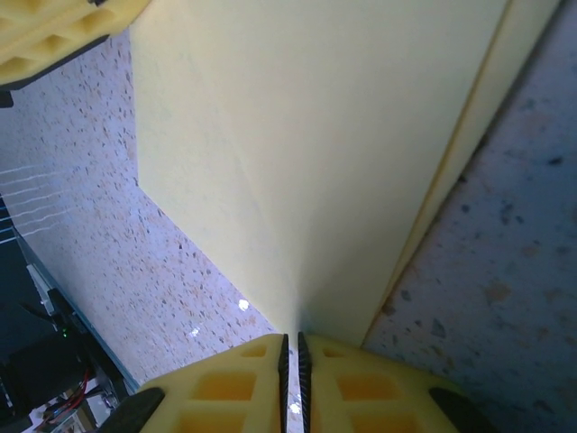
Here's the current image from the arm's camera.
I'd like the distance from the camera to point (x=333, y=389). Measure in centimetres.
6.2 centimetres
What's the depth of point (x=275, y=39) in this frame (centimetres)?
6.5 centimetres
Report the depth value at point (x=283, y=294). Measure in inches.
3.6 inches
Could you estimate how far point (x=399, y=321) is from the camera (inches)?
2.7 inches
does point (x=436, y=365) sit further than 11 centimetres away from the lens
no
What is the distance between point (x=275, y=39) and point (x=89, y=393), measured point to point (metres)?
0.475 metres
